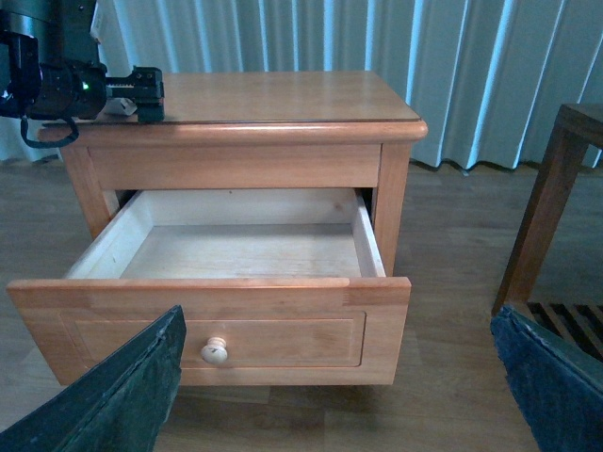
depth reading for the point at <154, 364>: 8.1 centimeters
depth reading for the point at <272, 224>: 61.9 centimeters
depth reading for the point at <252, 357>: 38.3 centimeters
depth reading for the point at <566, 83>: 129.6 centimeters
